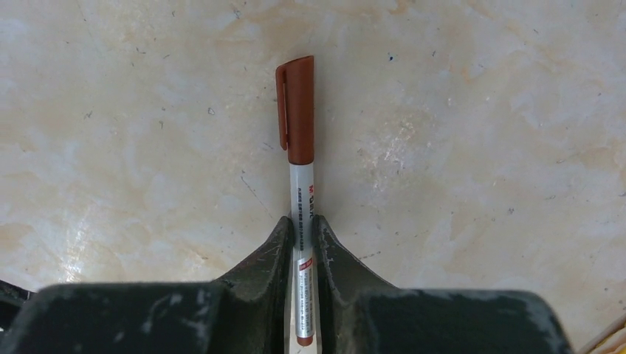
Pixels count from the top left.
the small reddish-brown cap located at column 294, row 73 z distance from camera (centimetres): 11.9
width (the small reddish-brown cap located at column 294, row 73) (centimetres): 1.4
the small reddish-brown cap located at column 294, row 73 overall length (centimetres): 4.0
